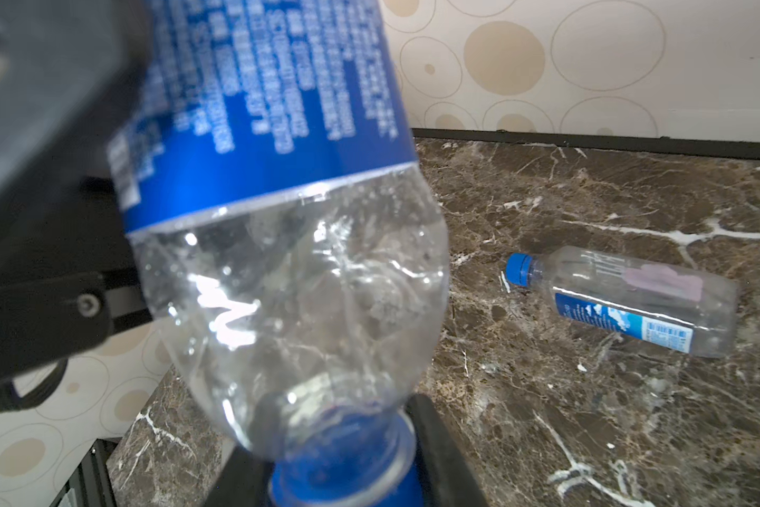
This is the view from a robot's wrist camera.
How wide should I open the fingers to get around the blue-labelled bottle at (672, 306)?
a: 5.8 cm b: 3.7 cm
a
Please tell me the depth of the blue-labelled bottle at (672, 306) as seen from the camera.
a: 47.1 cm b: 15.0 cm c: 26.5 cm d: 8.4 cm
c
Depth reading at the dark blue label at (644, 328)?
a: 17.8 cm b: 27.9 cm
b
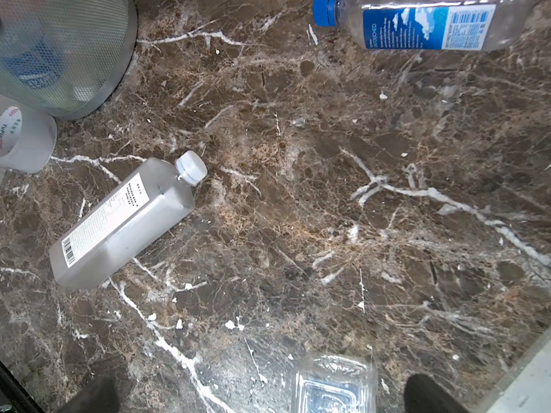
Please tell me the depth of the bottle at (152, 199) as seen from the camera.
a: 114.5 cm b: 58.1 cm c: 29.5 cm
c
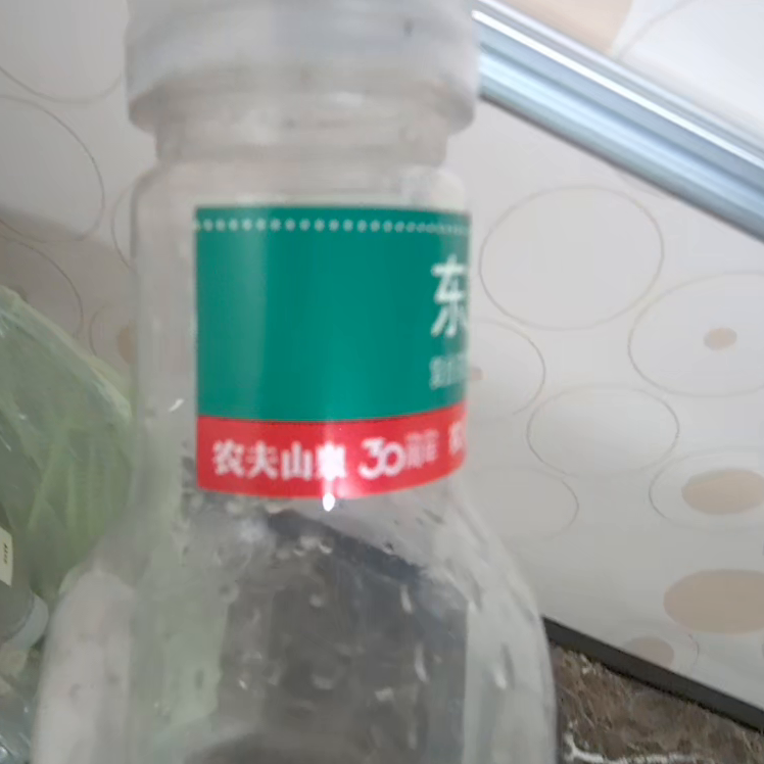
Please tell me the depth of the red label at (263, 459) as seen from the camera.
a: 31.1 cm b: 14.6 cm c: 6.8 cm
c
